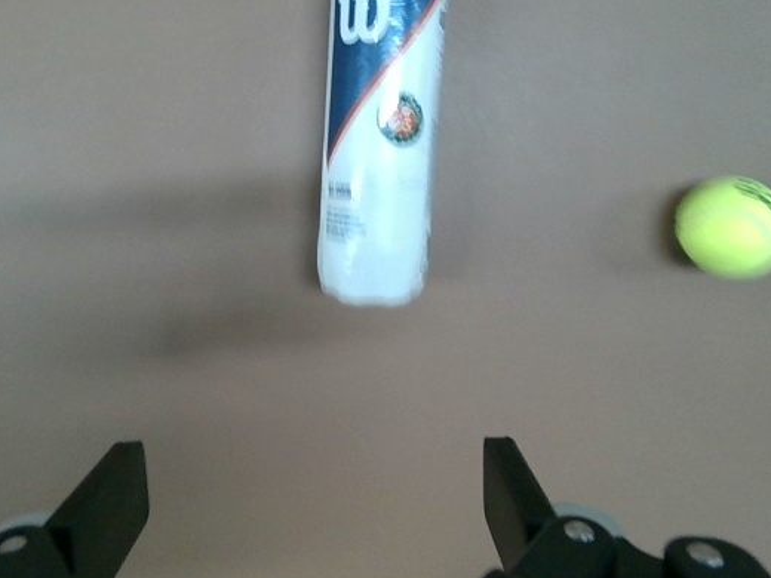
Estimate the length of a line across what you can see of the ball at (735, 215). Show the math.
Real span ≈ 7.0 cm
Opposite edges: (735, 177), (735, 279)
Span in pixels = 279 - 177 = 102 px
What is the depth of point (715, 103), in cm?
40.4
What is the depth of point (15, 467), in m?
0.44
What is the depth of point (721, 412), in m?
0.44
